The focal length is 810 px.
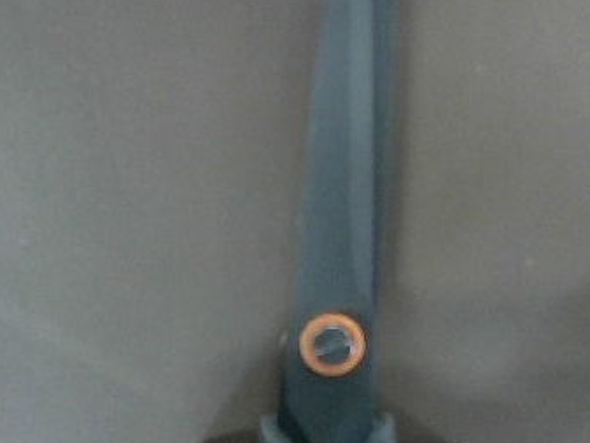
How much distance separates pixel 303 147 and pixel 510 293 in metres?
0.044

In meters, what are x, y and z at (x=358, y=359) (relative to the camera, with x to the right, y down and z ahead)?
(0.011, 0.024, 0.138)

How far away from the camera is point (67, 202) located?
5.51 inches

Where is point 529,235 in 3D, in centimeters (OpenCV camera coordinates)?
(4.0, 0.2, 14.1)

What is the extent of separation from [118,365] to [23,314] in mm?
19

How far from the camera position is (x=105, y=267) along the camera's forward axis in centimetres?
14.2

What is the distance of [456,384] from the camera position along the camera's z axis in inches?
5.73

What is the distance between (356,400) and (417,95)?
5.3 centimetres

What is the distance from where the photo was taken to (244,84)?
0.446ft

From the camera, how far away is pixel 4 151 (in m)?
0.138

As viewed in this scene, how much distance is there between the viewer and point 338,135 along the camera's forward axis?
5.35 inches

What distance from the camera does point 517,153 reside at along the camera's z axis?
0.138m

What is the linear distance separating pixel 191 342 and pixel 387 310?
0.035 m

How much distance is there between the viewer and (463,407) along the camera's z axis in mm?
146

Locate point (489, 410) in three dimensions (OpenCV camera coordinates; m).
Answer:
(0.035, 0.034, 0.146)

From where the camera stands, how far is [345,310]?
0.139 metres

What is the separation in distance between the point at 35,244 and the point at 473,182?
7.7 centimetres
